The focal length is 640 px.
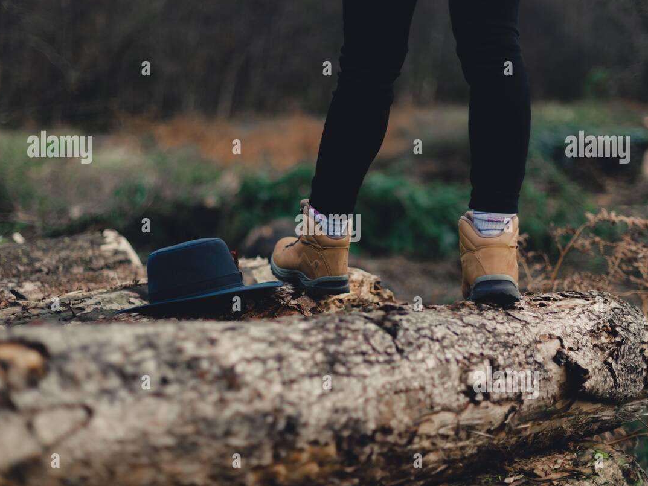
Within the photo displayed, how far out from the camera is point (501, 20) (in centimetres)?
190

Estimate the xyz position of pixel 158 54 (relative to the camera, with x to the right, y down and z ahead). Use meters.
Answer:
(-2.60, -2.96, 10.16)

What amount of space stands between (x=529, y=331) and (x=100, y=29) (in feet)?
29.4

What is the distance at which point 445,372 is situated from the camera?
1.66 metres

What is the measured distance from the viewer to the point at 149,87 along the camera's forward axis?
10241 mm

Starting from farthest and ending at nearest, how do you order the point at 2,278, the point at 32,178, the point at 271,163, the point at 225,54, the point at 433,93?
the point at 433,93 → the point at 225,54 → the point at 271,163 → the point at 32,178 → the point at 2,278

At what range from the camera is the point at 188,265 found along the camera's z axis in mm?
2103

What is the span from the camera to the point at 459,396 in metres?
1.66

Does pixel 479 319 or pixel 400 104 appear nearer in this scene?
pixel 479 319

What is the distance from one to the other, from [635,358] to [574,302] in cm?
25

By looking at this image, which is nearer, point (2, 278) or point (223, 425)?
point (223, 425)

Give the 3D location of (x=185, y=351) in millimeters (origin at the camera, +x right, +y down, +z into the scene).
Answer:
(-299, 234, 1386)

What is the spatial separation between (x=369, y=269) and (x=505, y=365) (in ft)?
11.5

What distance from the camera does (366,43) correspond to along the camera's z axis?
198 cm

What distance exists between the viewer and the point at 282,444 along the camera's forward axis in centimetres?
142

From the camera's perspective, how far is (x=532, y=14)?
46.8 feet

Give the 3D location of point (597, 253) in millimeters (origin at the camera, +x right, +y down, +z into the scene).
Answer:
(1753, 66, 4106)

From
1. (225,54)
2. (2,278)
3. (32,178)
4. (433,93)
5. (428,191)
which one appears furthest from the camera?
(433,93)

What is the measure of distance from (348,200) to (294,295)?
41cm

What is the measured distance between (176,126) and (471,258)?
8027 mm

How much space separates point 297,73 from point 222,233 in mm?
7482

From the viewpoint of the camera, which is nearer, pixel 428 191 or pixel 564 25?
pixel 428 191

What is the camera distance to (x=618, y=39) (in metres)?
13.4
